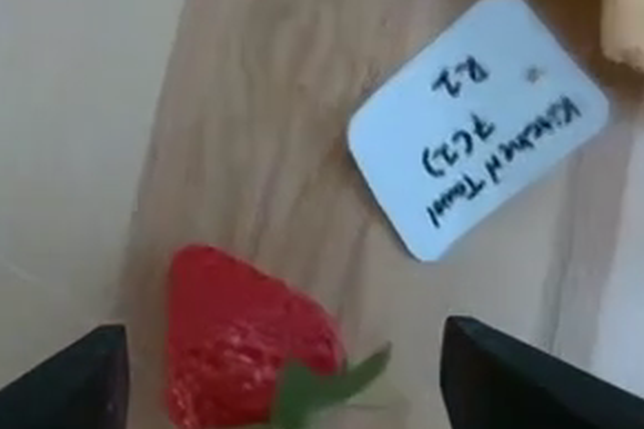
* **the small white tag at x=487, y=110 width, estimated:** 4.7 cm
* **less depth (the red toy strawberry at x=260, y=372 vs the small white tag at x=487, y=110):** the red toy strawberry
